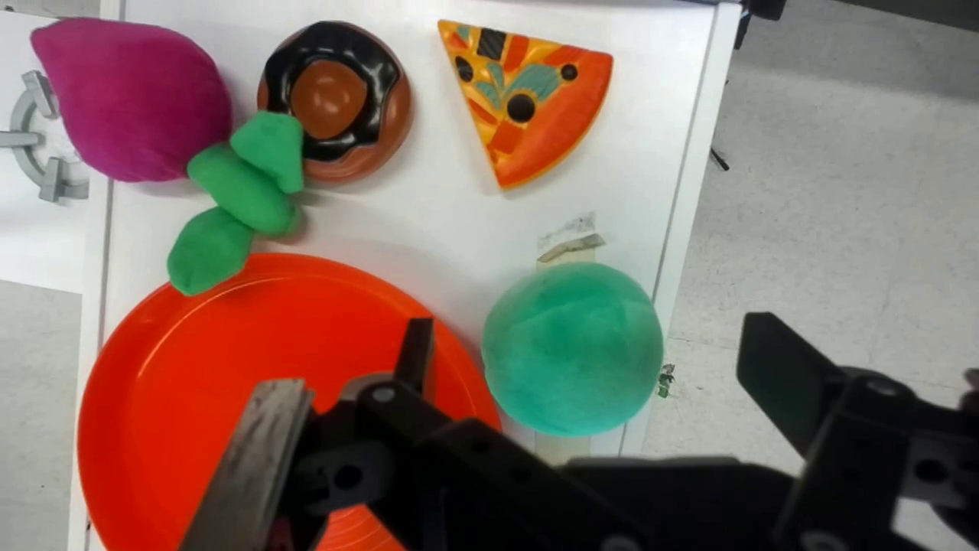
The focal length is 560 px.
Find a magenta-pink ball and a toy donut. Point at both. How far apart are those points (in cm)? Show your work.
Magenta-pink ball: at (138, 100), depth: about 19.8 cm
Toy donut: at (391, 122), depth: about 21.5 cm
Gap across the image: about 8.6 cm
Depth gap = 21.5 - 19.8 = 1.7 cm
Straight-line distance = sqrt(gap across the image^2 + depth gap^2) = sqrt(8.6^2 + 1.7^2) = 8.8 cm
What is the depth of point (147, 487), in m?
0.26
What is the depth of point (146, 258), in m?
0.25
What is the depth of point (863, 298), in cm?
105.1
